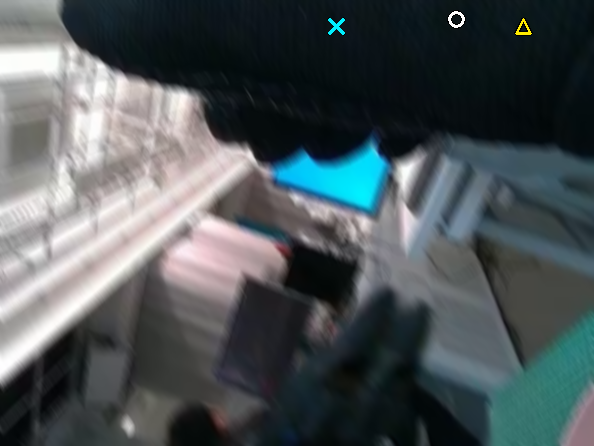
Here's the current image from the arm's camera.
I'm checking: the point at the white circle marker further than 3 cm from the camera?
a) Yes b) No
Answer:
a)
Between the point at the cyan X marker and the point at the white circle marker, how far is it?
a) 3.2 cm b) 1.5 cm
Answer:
b)
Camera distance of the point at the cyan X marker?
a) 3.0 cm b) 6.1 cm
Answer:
b)
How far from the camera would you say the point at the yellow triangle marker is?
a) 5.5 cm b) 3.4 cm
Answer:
a)
